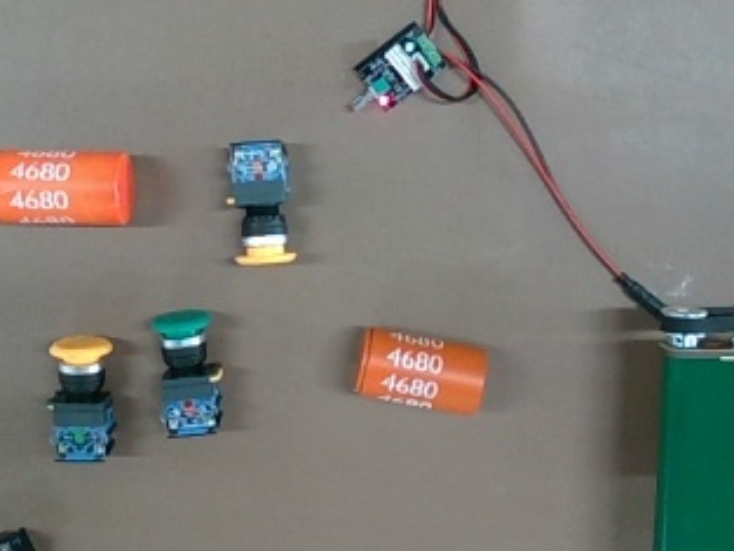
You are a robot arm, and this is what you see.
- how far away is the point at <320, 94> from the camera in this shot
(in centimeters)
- About 58.8 cm.
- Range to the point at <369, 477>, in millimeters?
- About 625 mm from the camera.
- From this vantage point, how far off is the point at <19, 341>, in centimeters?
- Around 60.6 cm.
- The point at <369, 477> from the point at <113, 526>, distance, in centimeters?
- roughly 17.9 cm
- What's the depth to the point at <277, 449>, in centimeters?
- Looks like 62.2 cm.
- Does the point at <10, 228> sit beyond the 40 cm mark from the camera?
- Yep
